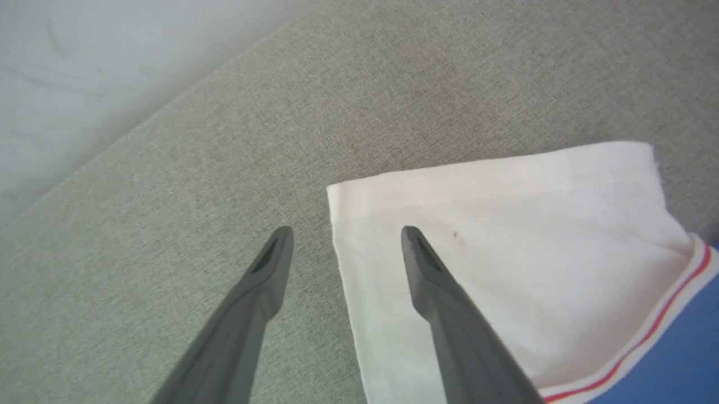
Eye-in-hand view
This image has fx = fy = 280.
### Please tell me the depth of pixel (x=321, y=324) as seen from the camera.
12.5 centimetres.

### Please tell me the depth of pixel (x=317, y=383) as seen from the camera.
12.2 centimetres.

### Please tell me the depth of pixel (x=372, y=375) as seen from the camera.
12.1 centimetres.

